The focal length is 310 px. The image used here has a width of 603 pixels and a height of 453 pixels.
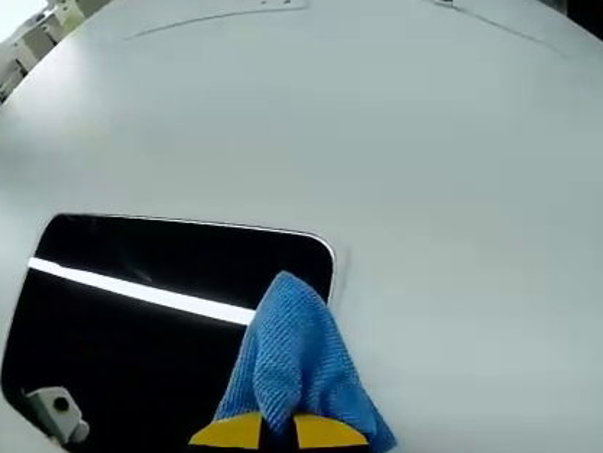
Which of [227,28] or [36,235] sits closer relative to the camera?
[36,235]

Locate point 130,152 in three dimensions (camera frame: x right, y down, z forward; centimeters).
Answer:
(-13.3, -6.4, 21.2)

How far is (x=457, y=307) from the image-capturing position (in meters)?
0.142

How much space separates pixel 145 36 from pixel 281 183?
0.363 m

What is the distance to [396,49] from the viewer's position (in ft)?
0.860

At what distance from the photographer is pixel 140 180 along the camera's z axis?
7.69 inches

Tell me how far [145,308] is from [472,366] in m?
0.179

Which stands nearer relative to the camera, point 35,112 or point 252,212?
point 252,212

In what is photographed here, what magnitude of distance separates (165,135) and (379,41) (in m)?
0.232

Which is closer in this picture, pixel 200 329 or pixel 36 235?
pixel 200 329

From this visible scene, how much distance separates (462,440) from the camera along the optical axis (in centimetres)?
11.0

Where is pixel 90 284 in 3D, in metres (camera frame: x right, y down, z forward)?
(-0.132, 0.032, 0.156)

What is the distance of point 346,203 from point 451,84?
0.176 metres

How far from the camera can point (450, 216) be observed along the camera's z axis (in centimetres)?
16.8

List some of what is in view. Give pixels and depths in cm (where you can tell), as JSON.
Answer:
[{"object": "round white table", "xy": [476, 187], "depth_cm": 17.8}, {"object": "blue cleaning cloth", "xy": [291, 361], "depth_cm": 9.3}, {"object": "dark rectangular mirror", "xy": [136, 332]}]

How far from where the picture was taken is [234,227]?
16.7cm

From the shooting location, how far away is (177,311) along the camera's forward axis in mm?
144

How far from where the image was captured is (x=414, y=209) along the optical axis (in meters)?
0.171
